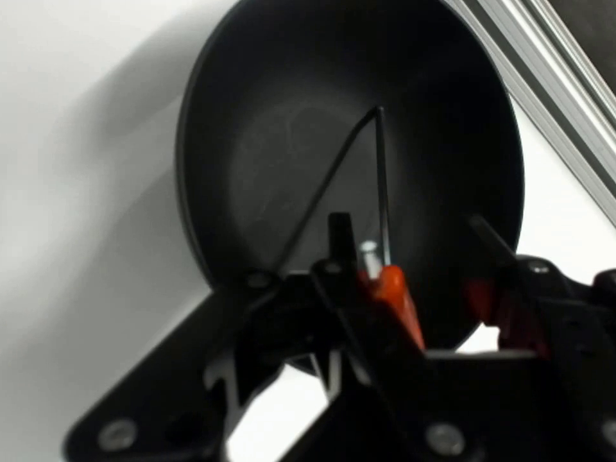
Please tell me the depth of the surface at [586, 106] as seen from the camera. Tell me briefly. The surface at [586, 106] lies at roughly 28.2 centimetres from the camera.
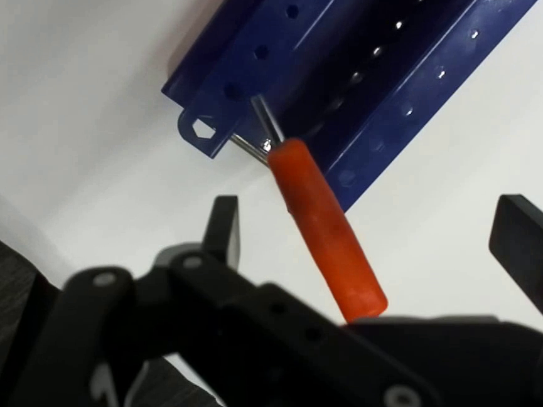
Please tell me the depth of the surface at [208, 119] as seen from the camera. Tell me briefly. The surface at [208, 119] lies at roughly 21.5 centimetres from the camera.
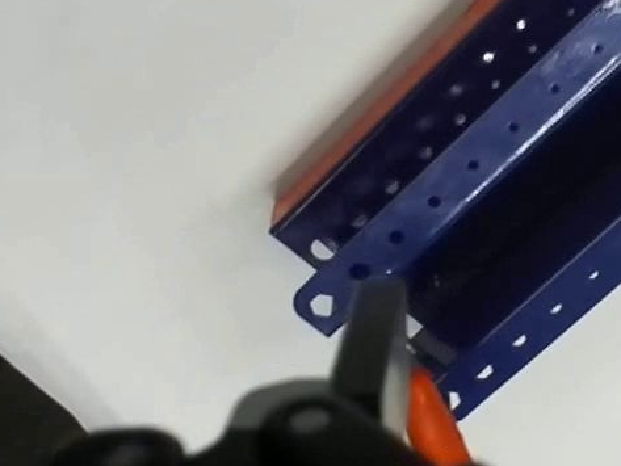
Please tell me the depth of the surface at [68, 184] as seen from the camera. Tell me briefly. The surface at [68, 184] lies at roughly 45.2 centimetres from the camera.
